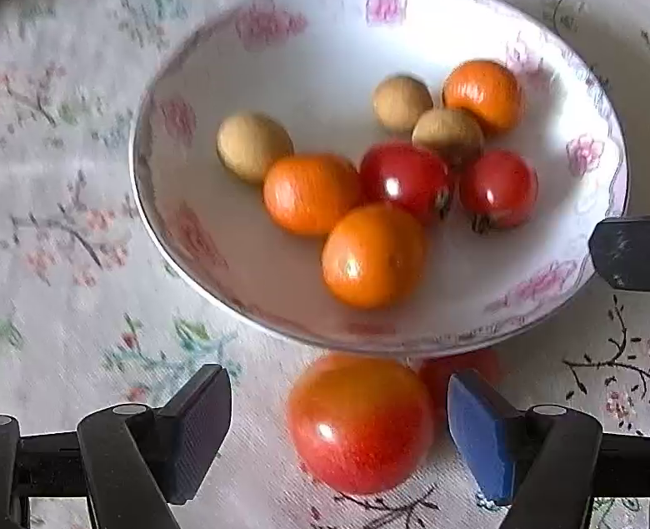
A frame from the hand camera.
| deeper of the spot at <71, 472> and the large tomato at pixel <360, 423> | The large tomato at pixel <360, 423> |
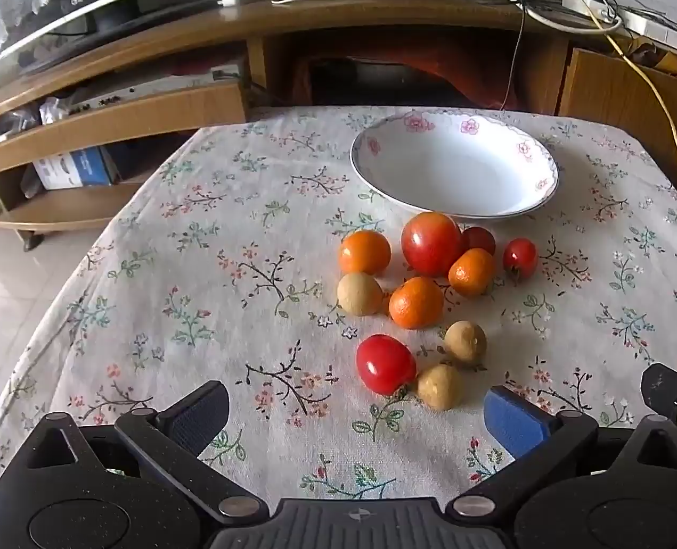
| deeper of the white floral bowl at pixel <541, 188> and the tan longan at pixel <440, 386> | The white floral bowl |
